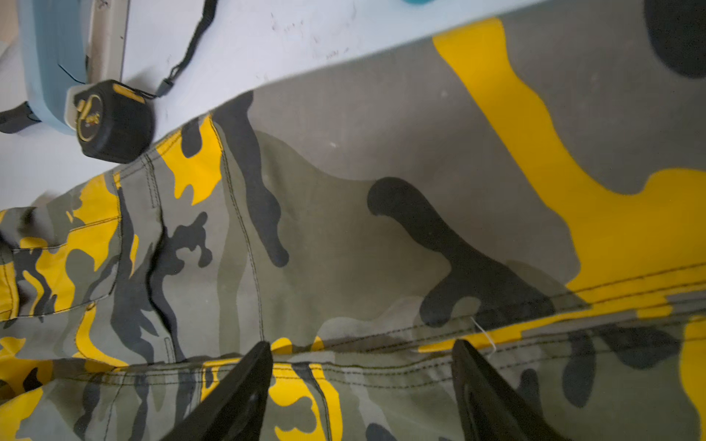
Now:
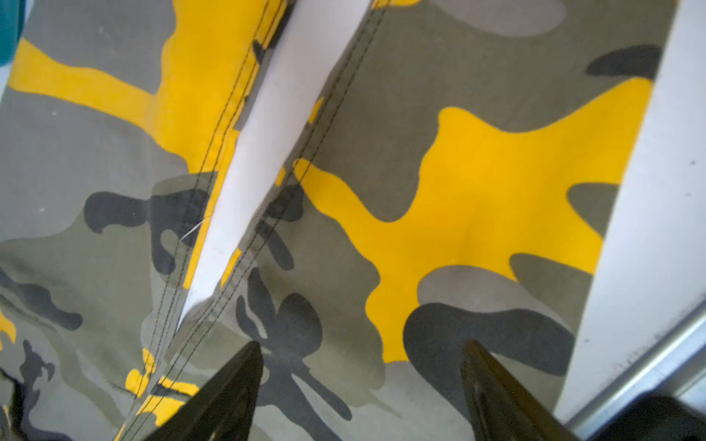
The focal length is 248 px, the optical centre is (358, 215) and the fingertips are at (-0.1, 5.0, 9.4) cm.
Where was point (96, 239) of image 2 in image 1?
[363, 215]
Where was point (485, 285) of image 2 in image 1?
out of view
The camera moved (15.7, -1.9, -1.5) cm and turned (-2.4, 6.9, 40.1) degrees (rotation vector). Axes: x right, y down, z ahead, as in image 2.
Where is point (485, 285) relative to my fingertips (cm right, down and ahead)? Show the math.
Match in image 1: out of view, so can't triangulate
Estimated depth ≈ 11.9 cm
Right of the camera ≈ 6.1 cm
Down from the camera ≈ 3.2 cm
Offset = (right, down, depth) − fingertips = (6.1, 3.2, 11.9) − (-0.1, 5.0, 9.4) = (6.2, -1.8, 2.5) cm
Would the fingertips close on that exact spot? no
